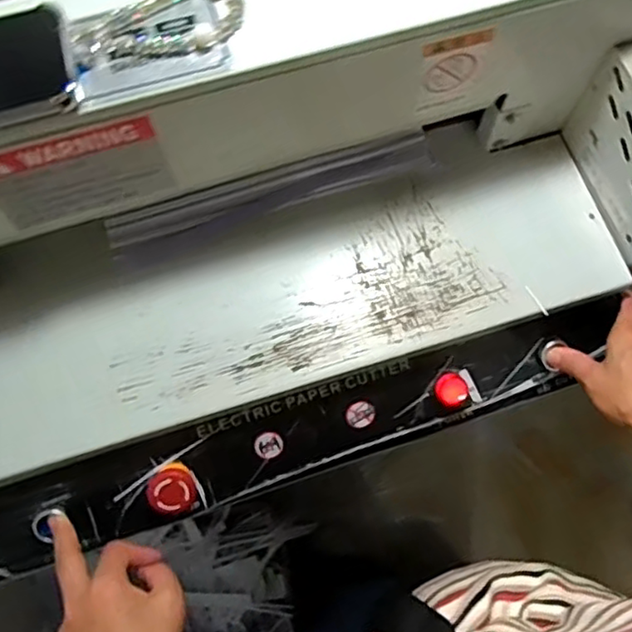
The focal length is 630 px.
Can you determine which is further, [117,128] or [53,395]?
[53,395]

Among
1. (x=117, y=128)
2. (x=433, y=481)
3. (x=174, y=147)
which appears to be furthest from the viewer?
(x=433, y=481)

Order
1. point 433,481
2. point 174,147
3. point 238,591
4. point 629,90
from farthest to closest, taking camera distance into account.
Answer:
point 433,481 → point 238,591 → point 174,147 → point 629,90

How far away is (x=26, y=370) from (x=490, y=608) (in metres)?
0.400

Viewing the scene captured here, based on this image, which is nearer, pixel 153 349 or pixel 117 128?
pixel 117 128

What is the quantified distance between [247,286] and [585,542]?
1116 mm

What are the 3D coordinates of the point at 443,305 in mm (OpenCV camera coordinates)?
(109, -10, 537)

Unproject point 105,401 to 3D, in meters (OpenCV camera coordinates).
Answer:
(-0.169, 0.068, 0.523)

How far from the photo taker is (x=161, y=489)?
0.524 metres

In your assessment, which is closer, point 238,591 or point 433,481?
point 238,591

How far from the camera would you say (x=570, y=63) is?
1.743 ft

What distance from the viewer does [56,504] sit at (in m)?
0.538

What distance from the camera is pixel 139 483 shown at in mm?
546

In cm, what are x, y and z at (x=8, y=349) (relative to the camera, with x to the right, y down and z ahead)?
(-25.8, 2.7, 54.5)

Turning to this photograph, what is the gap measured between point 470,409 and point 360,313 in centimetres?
14.1

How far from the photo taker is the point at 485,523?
4.444 ft

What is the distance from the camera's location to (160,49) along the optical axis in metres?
0.379

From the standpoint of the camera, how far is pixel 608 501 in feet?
4.349

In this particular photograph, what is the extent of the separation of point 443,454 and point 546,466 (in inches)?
8.66

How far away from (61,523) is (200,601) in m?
0.620

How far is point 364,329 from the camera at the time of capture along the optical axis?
53.0cm

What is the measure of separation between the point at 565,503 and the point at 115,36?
128.7 cm

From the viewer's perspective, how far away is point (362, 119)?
544 mm
